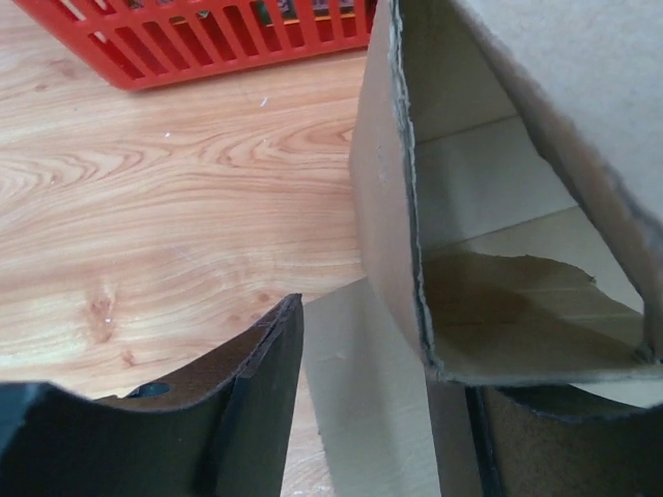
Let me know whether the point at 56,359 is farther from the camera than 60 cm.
No
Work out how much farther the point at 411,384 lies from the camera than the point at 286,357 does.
Roughly 10.9 cm
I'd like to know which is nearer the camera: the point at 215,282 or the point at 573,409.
The point at 573,409
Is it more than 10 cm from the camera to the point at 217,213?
Yes
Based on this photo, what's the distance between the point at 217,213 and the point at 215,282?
Roughly 4.2 cm
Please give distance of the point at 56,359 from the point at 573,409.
Roughly 26.5 cm
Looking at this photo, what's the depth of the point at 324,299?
Roughly 24.3 cm
